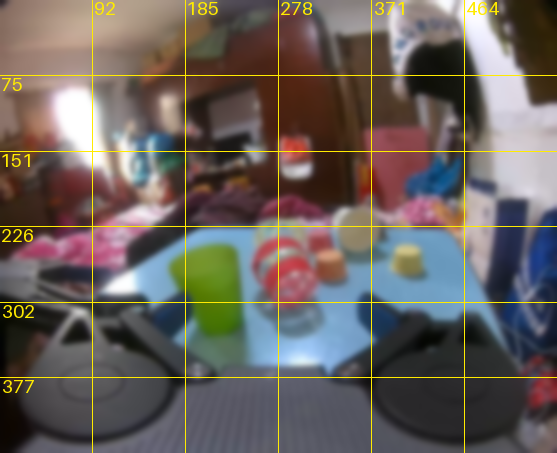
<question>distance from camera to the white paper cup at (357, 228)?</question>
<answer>0.39 m.</answer>
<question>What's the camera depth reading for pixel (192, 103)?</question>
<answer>3.19 m.</answer>
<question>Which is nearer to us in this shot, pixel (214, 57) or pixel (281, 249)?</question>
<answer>Pixel (281, 249).</answer>
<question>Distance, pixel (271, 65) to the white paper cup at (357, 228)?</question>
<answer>2.64 m.</answer>
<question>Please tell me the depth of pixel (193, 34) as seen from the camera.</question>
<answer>2.58 m.</answer>
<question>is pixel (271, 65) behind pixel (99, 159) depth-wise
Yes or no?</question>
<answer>No.</answer>
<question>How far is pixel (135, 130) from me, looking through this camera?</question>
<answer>3.26 m.</answer>
